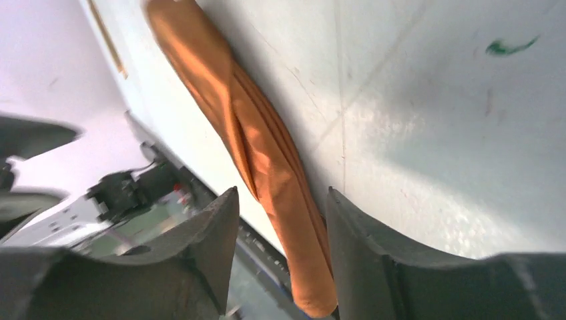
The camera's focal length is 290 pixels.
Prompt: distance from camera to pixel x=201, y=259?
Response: 0.078 m

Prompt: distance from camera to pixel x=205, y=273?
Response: 0.081 m

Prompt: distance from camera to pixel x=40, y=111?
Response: 0.661 m

